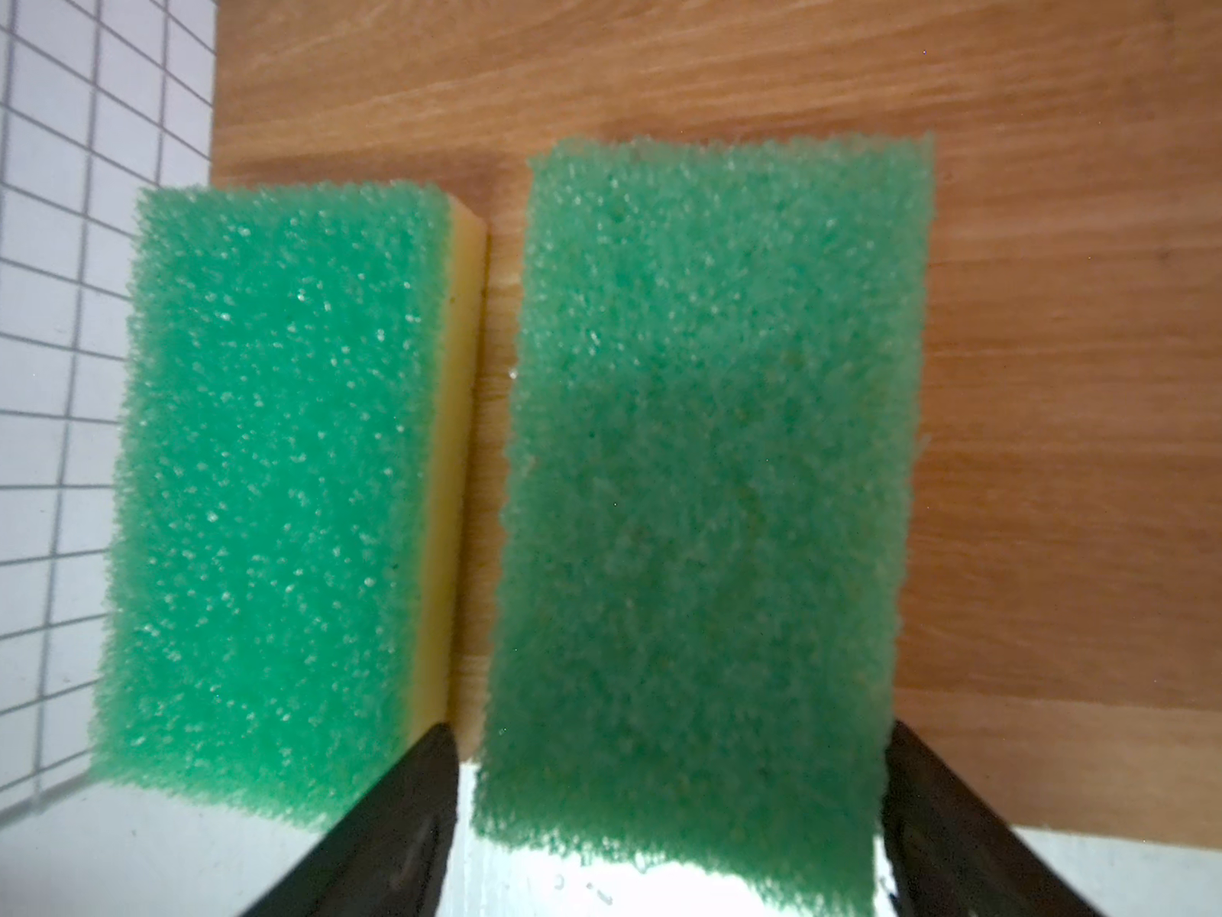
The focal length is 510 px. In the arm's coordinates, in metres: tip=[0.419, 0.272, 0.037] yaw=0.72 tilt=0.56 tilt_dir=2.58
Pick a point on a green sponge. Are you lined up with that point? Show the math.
Green sponge: pixel (707, 445)
Spot straight below the gripper: (665, 750)
Gap right in the image: about 0.009 m
Gap up in the image: about 0.052 m
Image right, in the arm's axes = (cos(yaw), sin(yaw)) = (cos(0.72), sin(0.72)) = (0.752, 0.659)
Image up, in the arm's axes = (-sin(yaw), cos(yaw)) = (-0.659, 0.752)
Move = gap right * image right + gap up * image up = 0.009 * (0.752, 0.659) + 0.052 * (-0.659, 0.752) = (-0.028, 0.045) m
Goal = tip + move = (0.419, 0.272) + (-0.028, 0.045) = (0.391, 0.317) m
Distance to move = sqrt((-0.028)^2 + 0.045^2) = 0.053 m
Lined up (within 0.02 m)? 0.053 >= 0.02, so no
